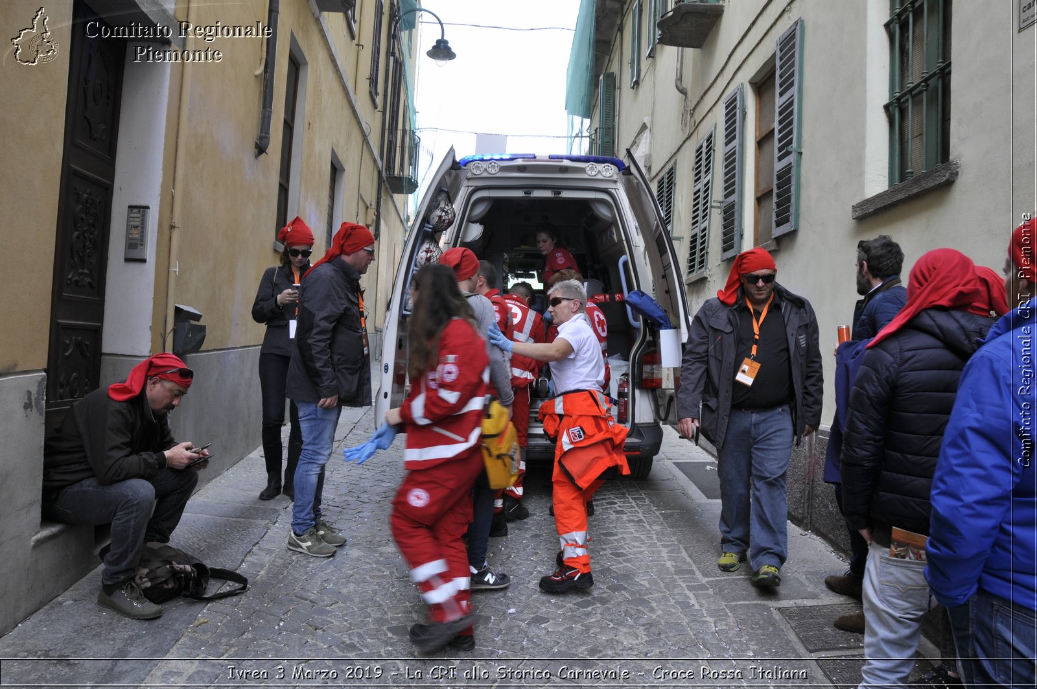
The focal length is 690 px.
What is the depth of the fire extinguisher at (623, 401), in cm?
519.5
